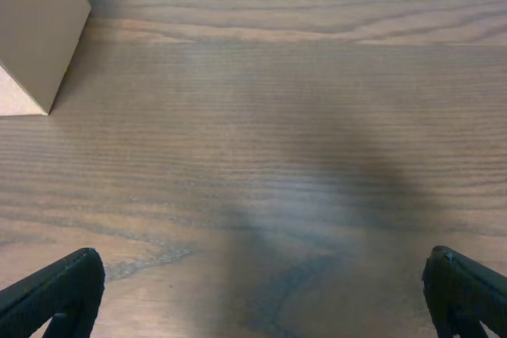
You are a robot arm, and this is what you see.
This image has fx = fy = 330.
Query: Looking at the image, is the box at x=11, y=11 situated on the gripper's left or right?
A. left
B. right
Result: A
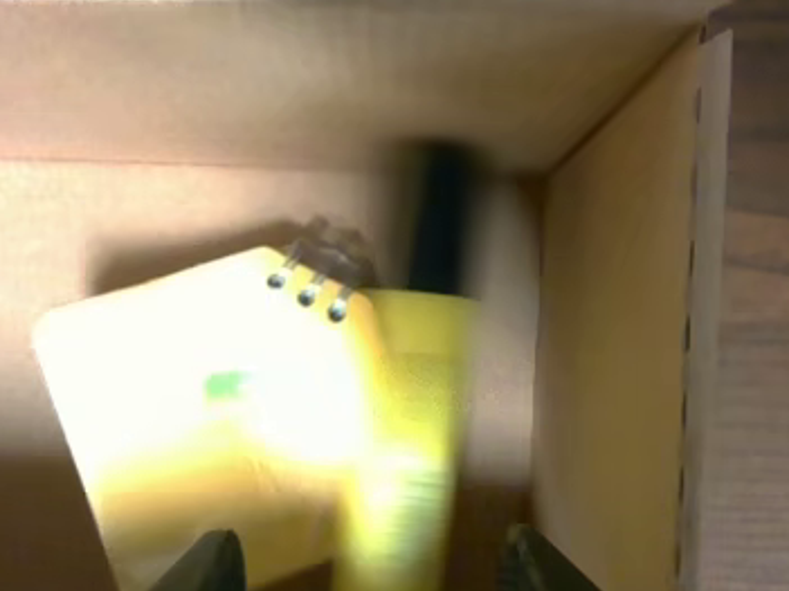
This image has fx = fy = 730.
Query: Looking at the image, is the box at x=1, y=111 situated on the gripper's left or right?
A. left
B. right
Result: A
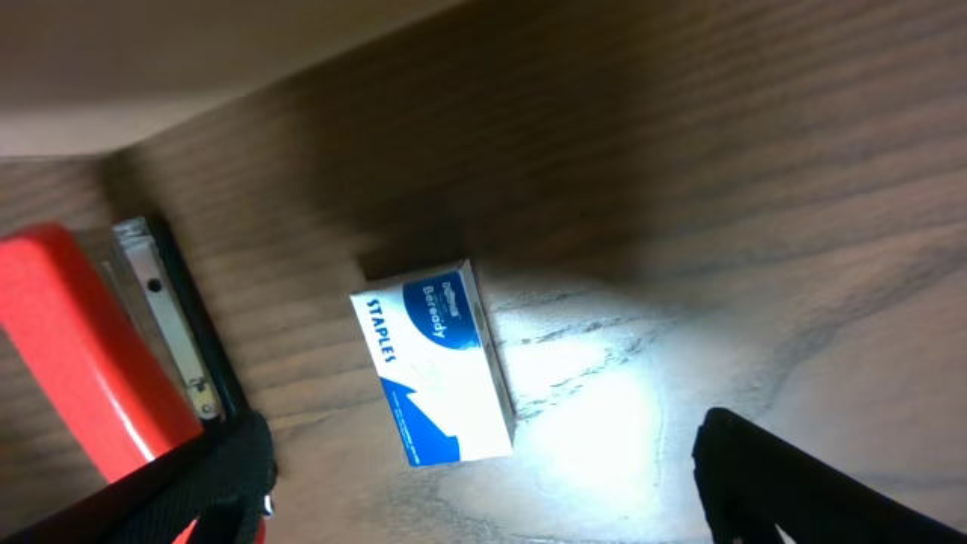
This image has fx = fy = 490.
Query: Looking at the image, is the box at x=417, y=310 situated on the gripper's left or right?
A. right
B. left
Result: B
